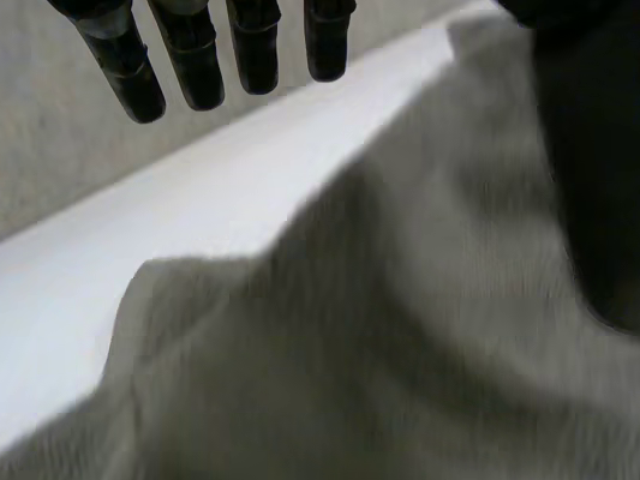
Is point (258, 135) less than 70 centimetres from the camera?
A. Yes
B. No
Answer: A
